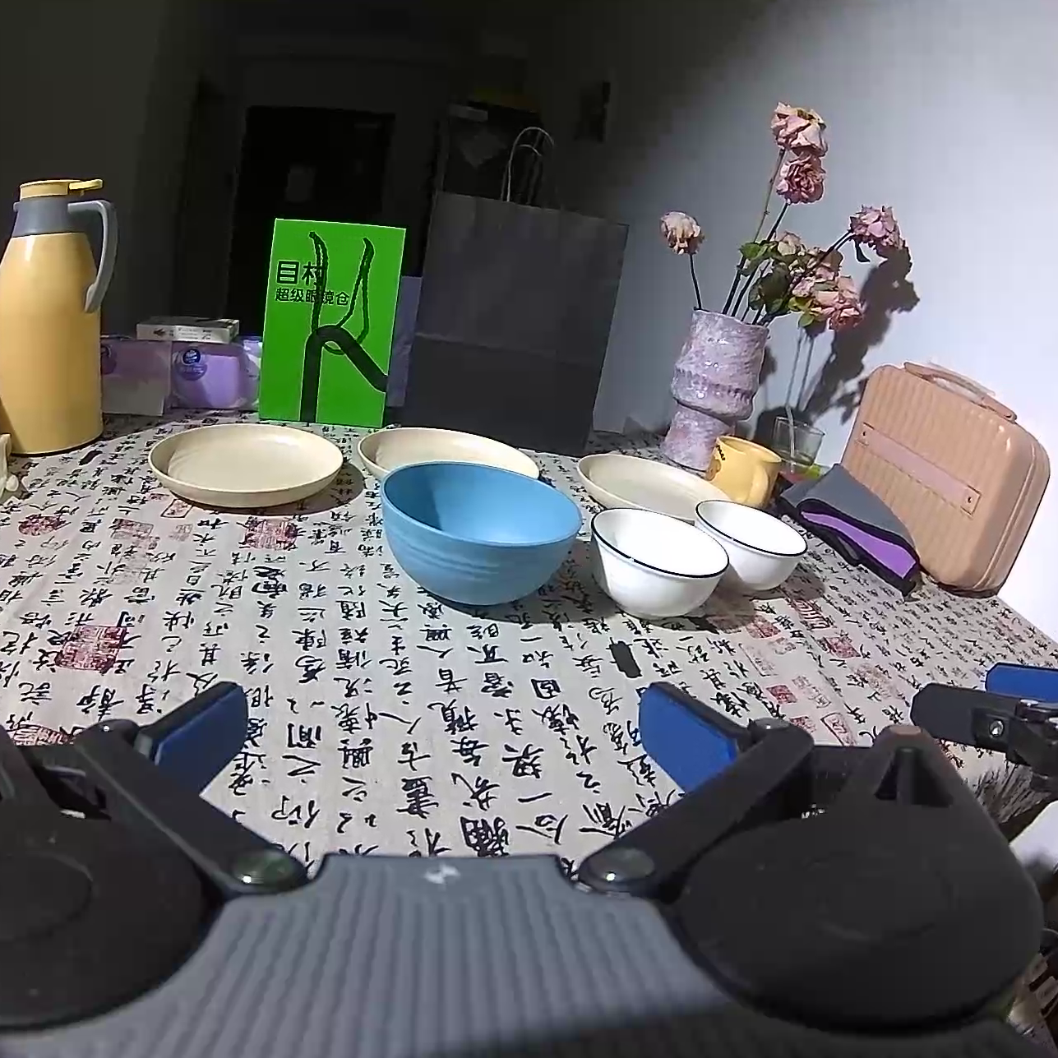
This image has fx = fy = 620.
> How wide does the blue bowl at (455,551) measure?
Approx. 12.9 centimeters.
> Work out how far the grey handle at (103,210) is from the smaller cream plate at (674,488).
Approx. 77.1 centimeters.
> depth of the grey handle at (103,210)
Approx. 52.0 centimeters.
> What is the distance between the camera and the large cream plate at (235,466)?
Approx. 63.1 centimeters.
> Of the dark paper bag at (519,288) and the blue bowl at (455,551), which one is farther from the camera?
The dark paper bag.
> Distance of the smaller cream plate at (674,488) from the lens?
Approx. 76.8 centimeters.
